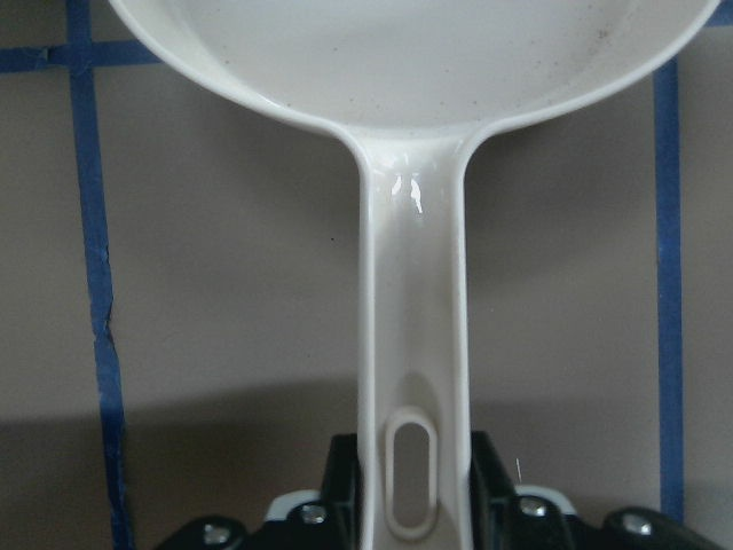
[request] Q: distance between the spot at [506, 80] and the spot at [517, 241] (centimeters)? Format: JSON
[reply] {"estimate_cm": 6.4}
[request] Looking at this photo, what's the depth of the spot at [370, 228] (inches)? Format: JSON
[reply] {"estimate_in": 6.0}
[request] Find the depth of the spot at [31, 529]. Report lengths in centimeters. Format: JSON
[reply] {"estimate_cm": 23.0}
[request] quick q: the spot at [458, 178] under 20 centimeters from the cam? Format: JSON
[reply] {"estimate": true}
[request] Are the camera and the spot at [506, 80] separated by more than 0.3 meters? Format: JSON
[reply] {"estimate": false}
